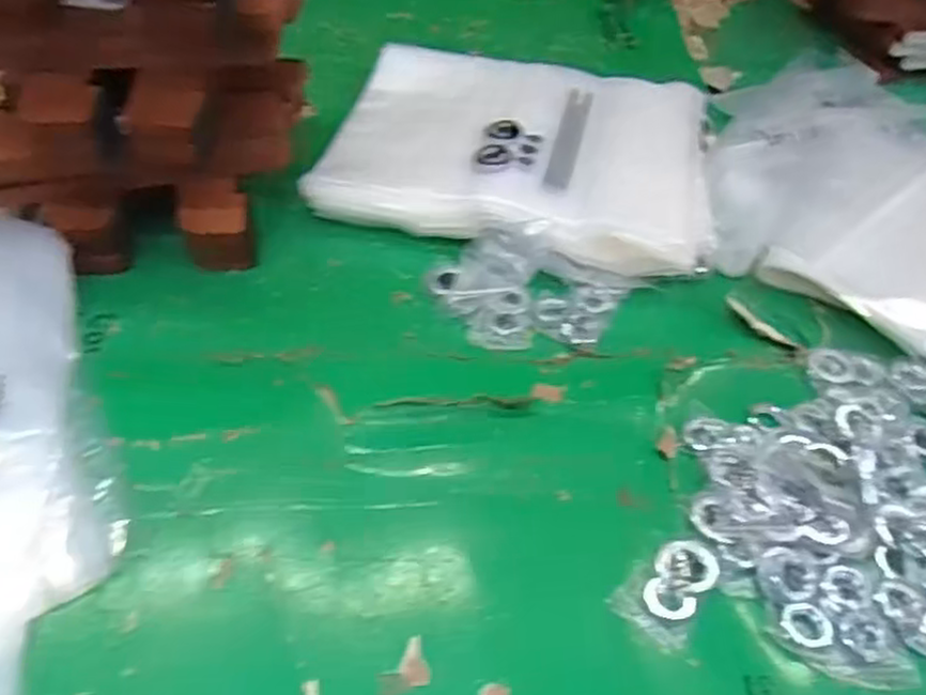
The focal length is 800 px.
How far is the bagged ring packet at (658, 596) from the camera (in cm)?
48.9
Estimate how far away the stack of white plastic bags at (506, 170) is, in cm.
75.9
